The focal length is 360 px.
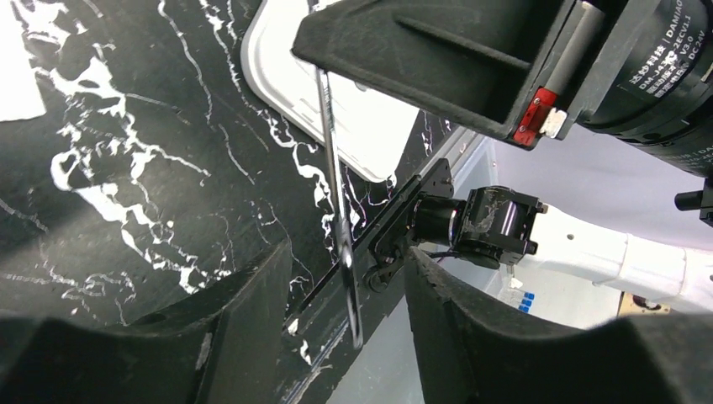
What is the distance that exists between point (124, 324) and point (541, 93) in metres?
0.264

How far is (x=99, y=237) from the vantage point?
215 mm

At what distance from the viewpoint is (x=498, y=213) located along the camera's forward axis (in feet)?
1.291

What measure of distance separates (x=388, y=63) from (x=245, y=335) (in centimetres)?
9.9

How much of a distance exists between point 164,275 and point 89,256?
4.8 centimetres

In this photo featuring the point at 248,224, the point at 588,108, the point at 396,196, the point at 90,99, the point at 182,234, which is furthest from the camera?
the point at 396,196

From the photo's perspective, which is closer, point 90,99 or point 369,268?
point 90,99

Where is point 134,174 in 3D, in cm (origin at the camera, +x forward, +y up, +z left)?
(22.5, 1.9, 13.4)

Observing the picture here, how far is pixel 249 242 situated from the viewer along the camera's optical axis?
0.297m

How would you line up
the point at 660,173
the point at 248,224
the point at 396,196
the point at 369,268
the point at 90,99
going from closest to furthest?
the point at 90,99, the point at 248,224, the point at 369,268, the point at 396,196, the point at 660,173

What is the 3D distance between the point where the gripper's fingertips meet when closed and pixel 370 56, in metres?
0.074

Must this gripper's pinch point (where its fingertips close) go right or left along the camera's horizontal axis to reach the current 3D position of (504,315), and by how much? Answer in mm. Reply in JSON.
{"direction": "right", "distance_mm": 35}

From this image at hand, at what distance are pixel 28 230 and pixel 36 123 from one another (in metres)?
0.056

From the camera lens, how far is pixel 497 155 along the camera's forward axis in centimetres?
70.0

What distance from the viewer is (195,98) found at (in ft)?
0.811

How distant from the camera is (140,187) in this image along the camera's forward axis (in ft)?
0.749

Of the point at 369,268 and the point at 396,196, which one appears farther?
the point at 396,196

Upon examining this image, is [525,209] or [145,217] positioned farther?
[525,209]

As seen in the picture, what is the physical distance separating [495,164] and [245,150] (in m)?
0.563

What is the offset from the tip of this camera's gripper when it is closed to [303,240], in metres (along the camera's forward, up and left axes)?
(0.194, -0.015, 0.042)

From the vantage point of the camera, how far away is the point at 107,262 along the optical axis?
0.220 metres

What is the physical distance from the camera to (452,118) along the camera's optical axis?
0.129 m

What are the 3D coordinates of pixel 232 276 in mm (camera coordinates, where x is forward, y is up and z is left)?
(104, -20, 34)

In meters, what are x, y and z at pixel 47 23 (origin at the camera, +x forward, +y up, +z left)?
(0.184, 0.093, 0.155)

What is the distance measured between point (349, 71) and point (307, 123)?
0.631 ft

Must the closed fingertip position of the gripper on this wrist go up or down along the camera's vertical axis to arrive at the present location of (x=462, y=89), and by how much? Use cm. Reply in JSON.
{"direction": "up", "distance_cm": 5.9}

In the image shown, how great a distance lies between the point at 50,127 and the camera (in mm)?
190
